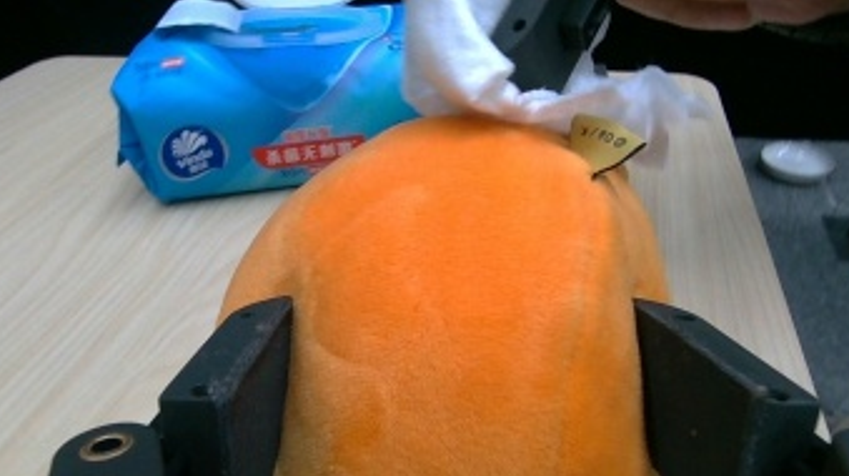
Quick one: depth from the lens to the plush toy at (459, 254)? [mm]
83 mm
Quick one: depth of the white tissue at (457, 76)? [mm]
101 mm
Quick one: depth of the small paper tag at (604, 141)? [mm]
109 mm
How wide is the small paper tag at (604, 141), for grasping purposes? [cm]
1.0 cm
